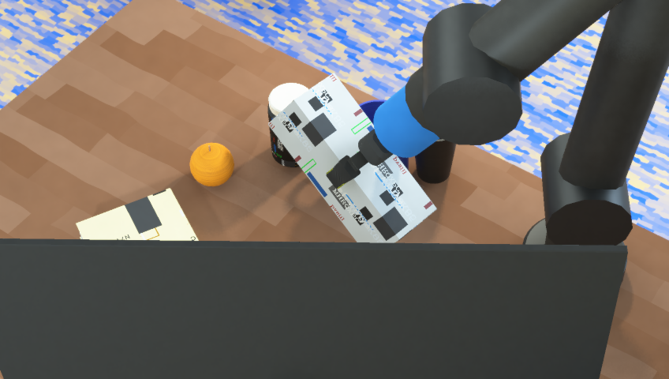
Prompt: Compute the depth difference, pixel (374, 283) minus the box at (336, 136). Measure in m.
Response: about -0.39 m

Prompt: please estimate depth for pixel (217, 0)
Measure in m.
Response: about 3.47 m

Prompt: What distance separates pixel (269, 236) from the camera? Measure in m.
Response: about 1.78 m

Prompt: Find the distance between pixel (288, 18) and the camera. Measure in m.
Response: about 3.41 m

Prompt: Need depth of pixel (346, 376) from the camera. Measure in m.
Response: about 1.29 m

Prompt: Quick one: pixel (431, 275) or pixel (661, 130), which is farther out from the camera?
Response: pixel (661, 130)

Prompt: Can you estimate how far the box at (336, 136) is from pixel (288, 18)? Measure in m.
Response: about 1.89 m

